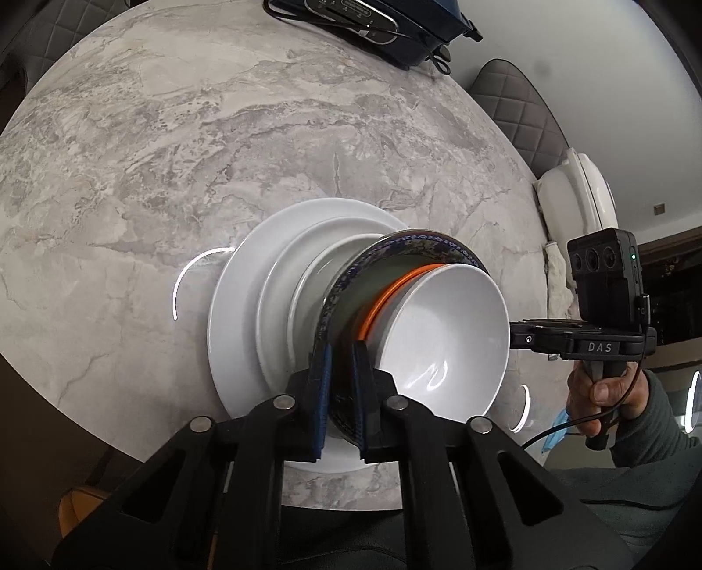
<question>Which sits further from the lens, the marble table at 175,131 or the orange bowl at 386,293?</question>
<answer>The marble table.</answer>
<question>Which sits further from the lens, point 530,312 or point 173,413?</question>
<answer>Point 530,312.</answer>
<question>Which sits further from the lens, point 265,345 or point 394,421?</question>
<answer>Point 265,345.</answer>
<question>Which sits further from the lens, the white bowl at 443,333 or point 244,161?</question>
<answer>Point 244,161.</answer>
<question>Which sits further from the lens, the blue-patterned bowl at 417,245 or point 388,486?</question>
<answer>Point 388,486.</answer>
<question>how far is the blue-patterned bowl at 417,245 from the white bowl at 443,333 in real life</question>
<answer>0.063 m.</answer>
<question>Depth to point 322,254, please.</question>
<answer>0.183 m.</answer>
